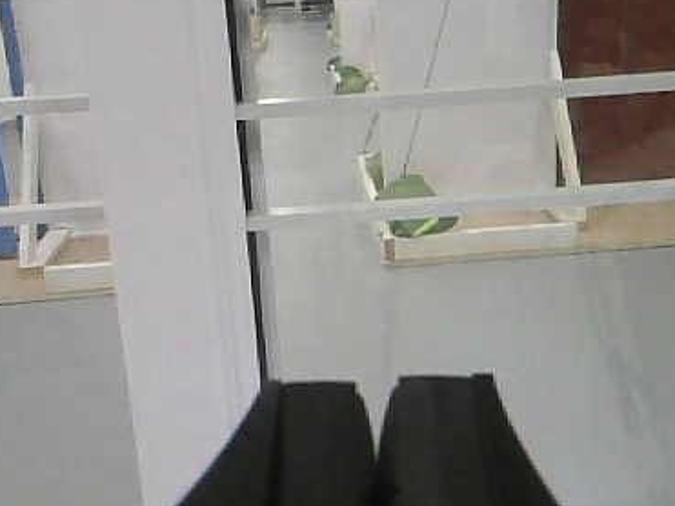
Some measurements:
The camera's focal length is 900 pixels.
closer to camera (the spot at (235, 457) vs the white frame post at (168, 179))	The spot at (235, 457)
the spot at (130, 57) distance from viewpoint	0.466 m
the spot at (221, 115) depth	0.476 m
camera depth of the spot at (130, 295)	0.510 m
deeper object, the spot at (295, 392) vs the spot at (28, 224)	The spot at (28, 224)
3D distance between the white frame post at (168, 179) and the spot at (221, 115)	0.047 m
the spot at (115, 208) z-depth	0.494 m
